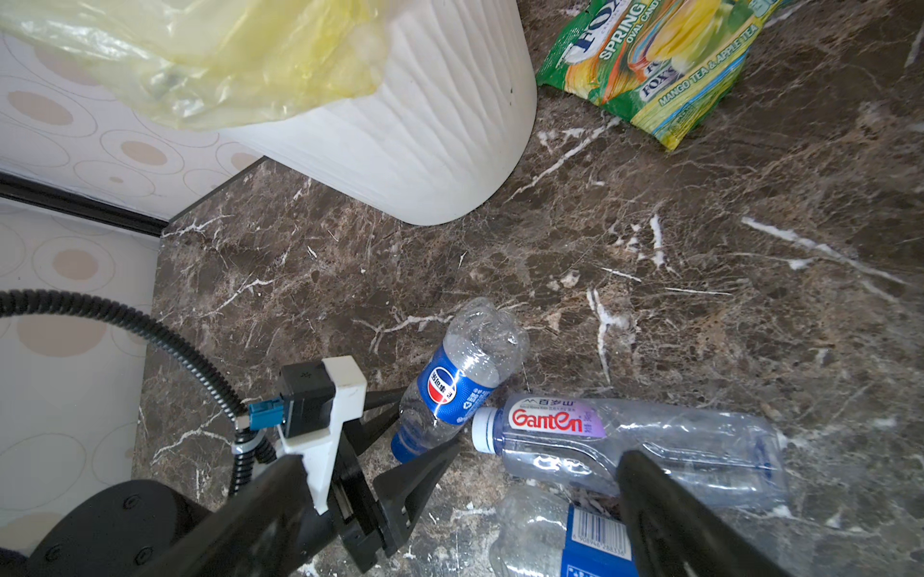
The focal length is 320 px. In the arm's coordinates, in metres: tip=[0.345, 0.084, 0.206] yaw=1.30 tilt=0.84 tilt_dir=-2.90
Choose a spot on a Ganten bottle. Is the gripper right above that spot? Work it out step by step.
Ganten bottle: pixel (624, 439)
Going straight down, the gripper lands at: (561, 413)
Gap right in the image ≈ 0.037 m
Gap up in the image ≈ -0.013 m
Image right, in the arm's axes = (cos(yaw), sin(yaw)) = (cos(1.30), sin(1.30)) = (0.267, 0.964)
Image up, in the arm's axes = (-sin(yaw), cos(yaw)) = (-0.964, 0.267)
Move = gap right × image right + gap up × image up = 0.037 × (0.267, 0.964) + (-0.013) × (-0.964, 0.267) = (0.022, 0.032) m
Goal = tip + move = (0.345, 0.084) + (0.022, 0.032) = (0.367, 0.116) m
Length of the move = √(0.022² + 0.032²) = 0.039 m
Lined up (within 0.02 m)? 0.039 ≥ 0.02, so no
